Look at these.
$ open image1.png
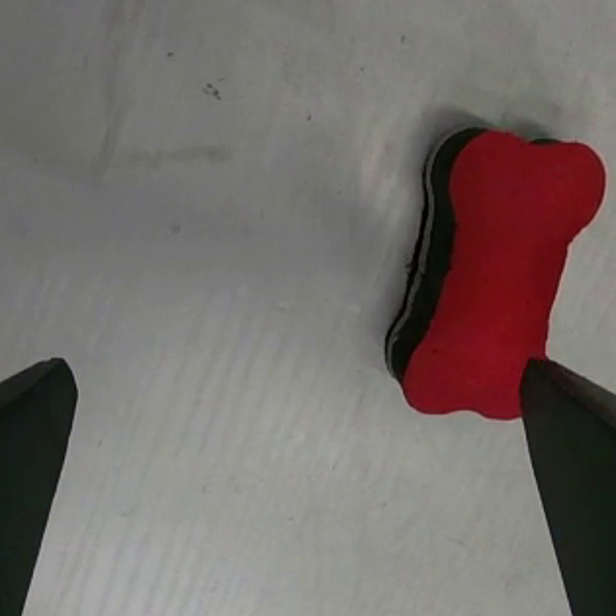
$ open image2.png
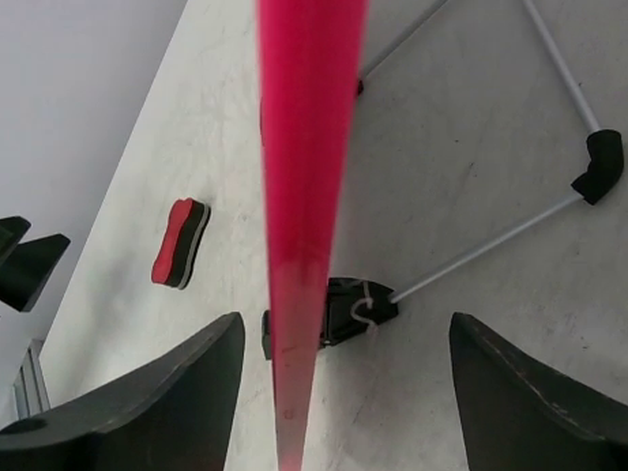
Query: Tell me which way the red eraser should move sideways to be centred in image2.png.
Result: right
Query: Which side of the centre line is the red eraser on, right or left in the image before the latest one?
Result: right
